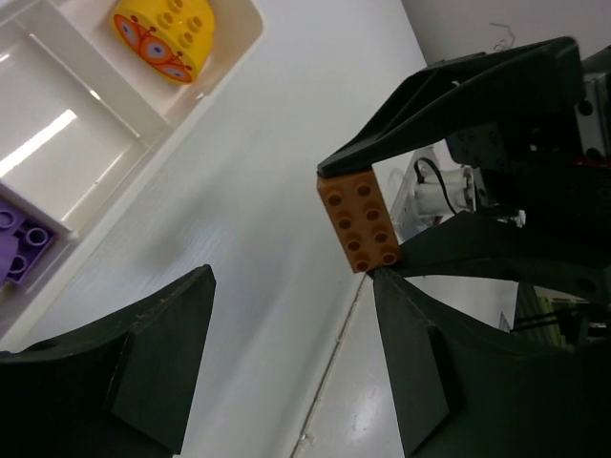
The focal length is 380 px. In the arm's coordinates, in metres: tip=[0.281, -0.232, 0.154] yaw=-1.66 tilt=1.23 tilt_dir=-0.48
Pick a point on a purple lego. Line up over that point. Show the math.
Purple lego: at (24, 234)
Where the gripper would land: (136, 287)
Offset right in the picture ≈ -0.068 m
Offset up in the picture ≈ 0.025 m
Picture right, in the arm's axes = (cos(yaw), sin(yaw)) = (cos(-1.66), sin(-1.66)) = (-0.089, -0.996)
Picture up, in the arm's axes = (-sin(yaw), cos(yaw)) = (0.996, -0.089)
Move = offset right × picture right + offset up × picture up = -0.068 × (-0.089, -0.996) + 0.025 × (0.996, -0.089) = (0.031, 0.066) m
Goal = tip + move = (0.281, -0.232) + (0.031, 0.066) = (0.312, -0.166) m
Distance to move = √(0.031² + 0.066²) = 0.073 m
Lined up before moving (within 0.02 m)? 0.073 ≥ 0.02, so no
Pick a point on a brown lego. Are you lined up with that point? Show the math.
Brown lego: at (353, 200)
Where the gripper would land: (136, 287)
Offset right in the picture ≈ 0.054 m
Offset up in the picture ≈ 0.043 m
Picture right, in the arm's axes = (cos(yaw), sin(yaw)) = (cos(-1.66), sin(-1.66)) = (-0.089, -0.996)
Picture up, in the arm's axes = (-sin(yaw), cos(yaw)) = (0.996, -0.089)
Move = offset right × picture right + offset up × picture up = 0.054 × (-0.089, -0.996) + 0.043 × (0.996, -0.089) = (0.038, -0.058) m
Goal = tip + move = (0.281, -0.232) + (0.038, -0.058) = (0.319, -0.290) m
Distance to move = √(0.038² + (-0.058)²) = 0.069 m
Lined up (within 0.02 m)? 0.069 ≥ 0.02, so no
